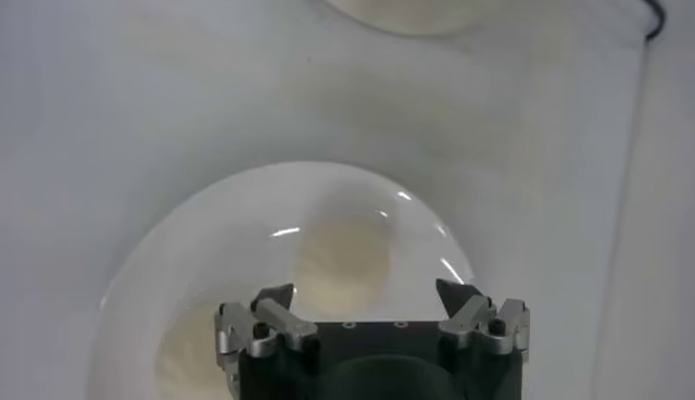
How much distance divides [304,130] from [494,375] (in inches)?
9.02

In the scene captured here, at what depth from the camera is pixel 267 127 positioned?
0.294 metres

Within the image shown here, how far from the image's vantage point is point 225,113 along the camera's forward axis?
0.285 m

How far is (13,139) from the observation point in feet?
0.814

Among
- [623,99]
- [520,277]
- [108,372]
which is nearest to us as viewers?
[108,372]

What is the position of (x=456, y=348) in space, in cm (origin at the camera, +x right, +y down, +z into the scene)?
(4.4, 5.9, 14.8)

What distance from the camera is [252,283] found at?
11.28 inches

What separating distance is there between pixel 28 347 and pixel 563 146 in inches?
19.35

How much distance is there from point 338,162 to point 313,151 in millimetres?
23

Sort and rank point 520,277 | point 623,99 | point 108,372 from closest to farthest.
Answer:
1. point 108,372
2. point 520,277
3. point 623,99

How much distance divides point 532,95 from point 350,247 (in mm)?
244

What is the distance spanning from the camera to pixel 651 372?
391mm

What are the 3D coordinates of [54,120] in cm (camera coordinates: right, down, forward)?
(-21.3, -6.2, 25.5)

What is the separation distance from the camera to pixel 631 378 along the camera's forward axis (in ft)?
1.258

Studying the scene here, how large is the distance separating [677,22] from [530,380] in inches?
16.98

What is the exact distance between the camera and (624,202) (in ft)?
1.283

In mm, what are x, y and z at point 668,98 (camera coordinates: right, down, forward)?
(361, -123, 402)

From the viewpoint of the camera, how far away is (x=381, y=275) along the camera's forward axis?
314mm

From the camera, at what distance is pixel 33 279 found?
0.821 feet

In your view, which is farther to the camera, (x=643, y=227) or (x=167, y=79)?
(x=643, y=227)

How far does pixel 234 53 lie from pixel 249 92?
0.109 feet

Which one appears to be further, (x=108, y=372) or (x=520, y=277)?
(x=520, y=277)

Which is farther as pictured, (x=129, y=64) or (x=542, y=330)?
(x=542, y=330)
